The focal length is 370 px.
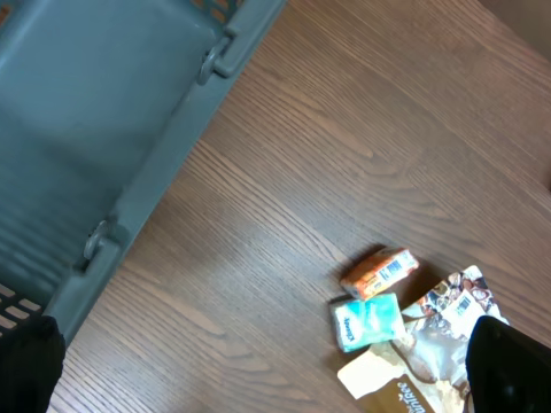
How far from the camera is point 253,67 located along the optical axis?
0.456m

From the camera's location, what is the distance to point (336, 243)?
18.23 inches

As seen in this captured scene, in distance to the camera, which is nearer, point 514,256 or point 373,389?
point 373,389

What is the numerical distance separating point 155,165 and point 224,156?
0.279 m

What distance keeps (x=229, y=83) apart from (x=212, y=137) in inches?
10.87

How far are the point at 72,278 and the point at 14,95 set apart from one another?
337 mm

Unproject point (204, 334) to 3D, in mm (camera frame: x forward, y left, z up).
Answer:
(431, 84, -150)

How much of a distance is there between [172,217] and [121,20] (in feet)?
0.759

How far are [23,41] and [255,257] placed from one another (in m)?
0.354

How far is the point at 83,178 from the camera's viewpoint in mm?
393

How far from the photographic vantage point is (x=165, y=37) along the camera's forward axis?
41.5 cm

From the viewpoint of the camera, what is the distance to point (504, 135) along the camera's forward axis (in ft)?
1.669

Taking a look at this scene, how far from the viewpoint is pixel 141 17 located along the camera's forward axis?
0.411 m

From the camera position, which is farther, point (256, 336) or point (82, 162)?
point (256, 336)

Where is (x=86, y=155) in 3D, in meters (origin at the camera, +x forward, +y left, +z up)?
(0.394, 0.208, 0.056)

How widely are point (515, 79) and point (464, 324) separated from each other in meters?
0.329

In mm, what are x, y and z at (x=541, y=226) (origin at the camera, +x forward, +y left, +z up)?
(511, -345, -26)

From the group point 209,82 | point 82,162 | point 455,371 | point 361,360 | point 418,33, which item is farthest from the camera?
point 418,33

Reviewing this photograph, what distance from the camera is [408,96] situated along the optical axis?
0.489 m

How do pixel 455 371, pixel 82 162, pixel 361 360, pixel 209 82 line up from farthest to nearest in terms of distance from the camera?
pixel 455 371 → pixel 361 360 → pixel 82 162 → pixel 209 82

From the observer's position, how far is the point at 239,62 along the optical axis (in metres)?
0.174

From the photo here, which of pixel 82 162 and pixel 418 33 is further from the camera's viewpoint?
pixel 418 33

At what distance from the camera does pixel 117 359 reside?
1.357 ft
